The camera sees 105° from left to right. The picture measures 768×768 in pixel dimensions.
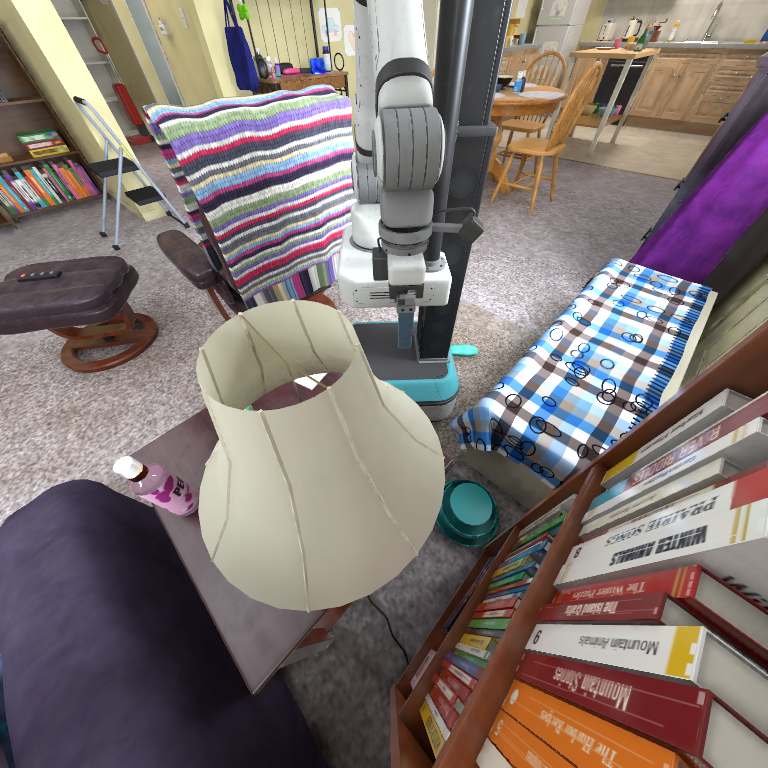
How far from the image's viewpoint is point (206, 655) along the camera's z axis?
524 mm

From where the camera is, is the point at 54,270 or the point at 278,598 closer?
the point at 278,598

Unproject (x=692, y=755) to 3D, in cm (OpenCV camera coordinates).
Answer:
(12.8, 15.4, 12.2)

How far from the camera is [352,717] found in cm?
76.3

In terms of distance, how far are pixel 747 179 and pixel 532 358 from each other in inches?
43.45

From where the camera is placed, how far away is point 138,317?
179.0 centimetres

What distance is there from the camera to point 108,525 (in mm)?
566

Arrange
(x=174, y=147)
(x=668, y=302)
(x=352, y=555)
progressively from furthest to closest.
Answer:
1. (x=668, y=302)
2. (x=174, y=147)
3. (x=352, y=555)

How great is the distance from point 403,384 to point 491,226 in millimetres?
2196

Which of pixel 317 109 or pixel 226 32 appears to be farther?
pixel 226 32

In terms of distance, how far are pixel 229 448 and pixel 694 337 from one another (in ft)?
5.117

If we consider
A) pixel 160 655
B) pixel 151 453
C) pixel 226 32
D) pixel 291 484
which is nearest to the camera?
pixel 291 484

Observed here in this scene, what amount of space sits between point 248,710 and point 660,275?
2.035 metres

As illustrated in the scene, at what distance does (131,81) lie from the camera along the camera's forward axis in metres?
4.239

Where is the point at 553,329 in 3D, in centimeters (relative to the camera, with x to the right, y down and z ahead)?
(64.6, -20.8, 111.5)

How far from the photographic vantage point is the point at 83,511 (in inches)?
21.77

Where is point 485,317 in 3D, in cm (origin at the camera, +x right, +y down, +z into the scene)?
(61.5, -40.3, 177.3)

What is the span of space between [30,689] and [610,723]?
667 millimetres

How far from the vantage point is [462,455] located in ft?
4.000

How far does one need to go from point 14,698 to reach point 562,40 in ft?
26.654

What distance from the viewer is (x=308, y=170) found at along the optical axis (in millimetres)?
980

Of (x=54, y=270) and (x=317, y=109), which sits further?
(x=54, y=270)

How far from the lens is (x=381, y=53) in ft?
0.971
